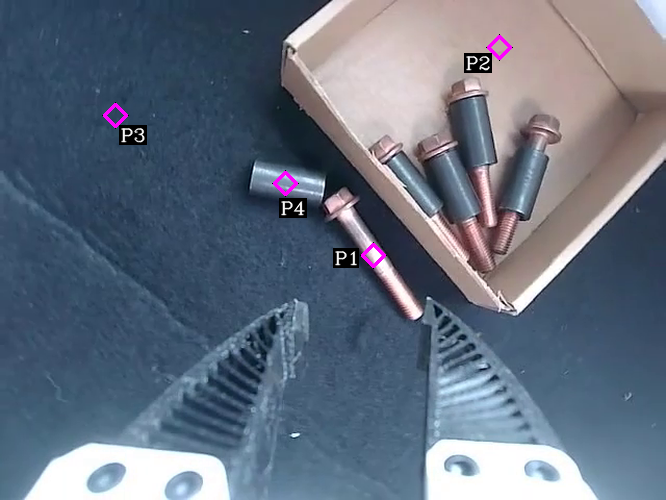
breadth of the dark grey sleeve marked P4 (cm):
1.7
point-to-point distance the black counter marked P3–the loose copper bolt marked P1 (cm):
13.9
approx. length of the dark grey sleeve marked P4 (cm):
3.5
